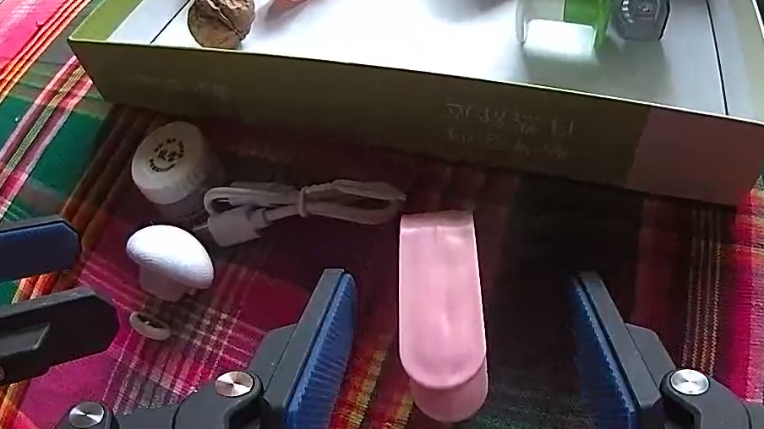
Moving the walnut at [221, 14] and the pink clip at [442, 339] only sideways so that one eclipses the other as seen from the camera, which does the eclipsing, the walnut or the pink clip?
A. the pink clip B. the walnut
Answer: A.
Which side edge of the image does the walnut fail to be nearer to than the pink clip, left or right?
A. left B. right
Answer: B.
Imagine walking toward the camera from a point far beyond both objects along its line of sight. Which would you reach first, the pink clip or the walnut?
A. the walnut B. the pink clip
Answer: A.
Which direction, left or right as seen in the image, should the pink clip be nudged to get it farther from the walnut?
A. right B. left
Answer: A.
